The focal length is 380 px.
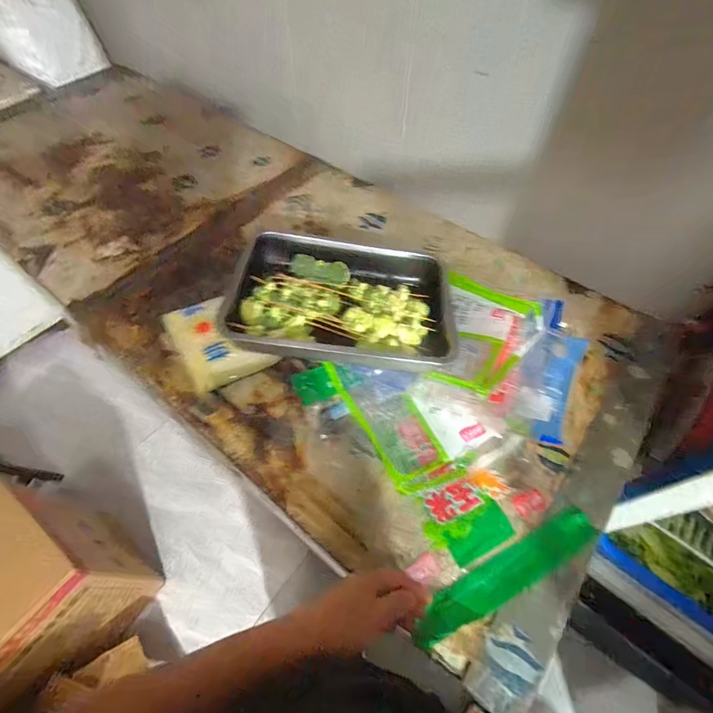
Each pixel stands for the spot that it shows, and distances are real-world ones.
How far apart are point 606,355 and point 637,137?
0.643 metres

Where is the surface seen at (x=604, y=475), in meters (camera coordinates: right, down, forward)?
(0.400, 0.193, 0.612)

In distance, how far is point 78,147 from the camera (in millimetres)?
1136

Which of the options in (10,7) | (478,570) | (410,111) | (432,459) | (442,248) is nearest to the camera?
(478,570)

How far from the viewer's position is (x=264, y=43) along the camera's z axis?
1.167 metres

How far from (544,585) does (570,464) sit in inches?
7.62

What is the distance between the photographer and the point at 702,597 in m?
0.833

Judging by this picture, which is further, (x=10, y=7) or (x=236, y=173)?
(x=10, y=7)

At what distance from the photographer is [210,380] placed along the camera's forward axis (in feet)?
2.123

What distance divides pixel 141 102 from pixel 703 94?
1.674 m

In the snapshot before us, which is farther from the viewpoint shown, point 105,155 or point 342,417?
point 105,155

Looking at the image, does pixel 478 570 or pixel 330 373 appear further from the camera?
pixel 330 373

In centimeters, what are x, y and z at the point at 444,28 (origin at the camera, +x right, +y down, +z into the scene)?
(21.4, -80.1, 92.5)

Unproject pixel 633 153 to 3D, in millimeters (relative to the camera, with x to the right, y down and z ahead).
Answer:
(707, -519, 968)

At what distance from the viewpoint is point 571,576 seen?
543 millimetres

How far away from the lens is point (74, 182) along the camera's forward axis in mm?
1123

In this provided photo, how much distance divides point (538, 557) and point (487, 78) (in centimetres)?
108.4

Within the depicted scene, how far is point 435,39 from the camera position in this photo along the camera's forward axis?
94.3 centimetres

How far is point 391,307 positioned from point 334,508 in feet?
1.150

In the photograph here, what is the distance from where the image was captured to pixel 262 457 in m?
0.640

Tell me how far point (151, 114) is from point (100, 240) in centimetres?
79.4

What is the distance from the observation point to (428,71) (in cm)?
98.6

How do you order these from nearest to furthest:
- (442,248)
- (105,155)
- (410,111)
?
1. (442,248)
2. (410,111)
3. (105,155)
